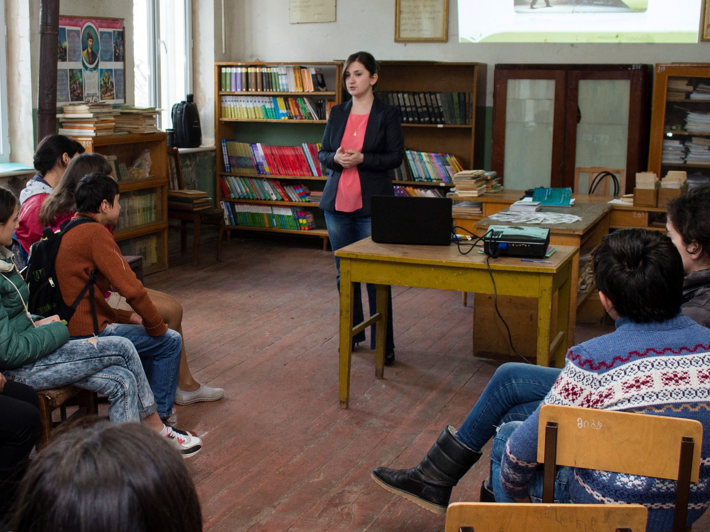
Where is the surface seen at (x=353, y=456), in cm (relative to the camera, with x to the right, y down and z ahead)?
(-1, 74, 349)

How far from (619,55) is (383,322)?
377 centimetres

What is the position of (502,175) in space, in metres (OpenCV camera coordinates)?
(1.17, -0.72, 7.28)

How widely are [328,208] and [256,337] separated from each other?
0.89 meters

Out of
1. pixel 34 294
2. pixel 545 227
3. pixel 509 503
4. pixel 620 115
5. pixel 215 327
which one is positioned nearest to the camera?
pixel 509 503

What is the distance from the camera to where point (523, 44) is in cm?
728

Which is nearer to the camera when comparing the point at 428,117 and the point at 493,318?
the point at 493,318

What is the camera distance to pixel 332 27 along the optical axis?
7.90 metres

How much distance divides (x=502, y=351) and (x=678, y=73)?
3.07m

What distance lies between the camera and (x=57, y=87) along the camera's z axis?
579 cm

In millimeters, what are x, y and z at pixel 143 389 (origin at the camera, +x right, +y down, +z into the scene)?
(-772, 453, 3204)

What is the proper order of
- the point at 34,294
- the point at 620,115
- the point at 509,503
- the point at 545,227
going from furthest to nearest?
the point at 620,115 → the point at 545,227 → the point at 34,294 → the point at 509,503

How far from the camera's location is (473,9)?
7353mm

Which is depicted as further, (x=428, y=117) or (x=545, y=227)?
(x=428, y=117)

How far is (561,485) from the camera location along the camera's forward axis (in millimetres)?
2207

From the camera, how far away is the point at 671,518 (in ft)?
6.98

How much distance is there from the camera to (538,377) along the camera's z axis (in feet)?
8.90

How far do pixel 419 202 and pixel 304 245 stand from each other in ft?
13.6

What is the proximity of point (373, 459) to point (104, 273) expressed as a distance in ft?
4.11

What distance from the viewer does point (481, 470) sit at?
3422mm

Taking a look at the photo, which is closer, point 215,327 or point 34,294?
point 34,294

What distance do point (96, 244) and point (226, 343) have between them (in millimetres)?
1765

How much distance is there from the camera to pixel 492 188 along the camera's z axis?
5.85 meters
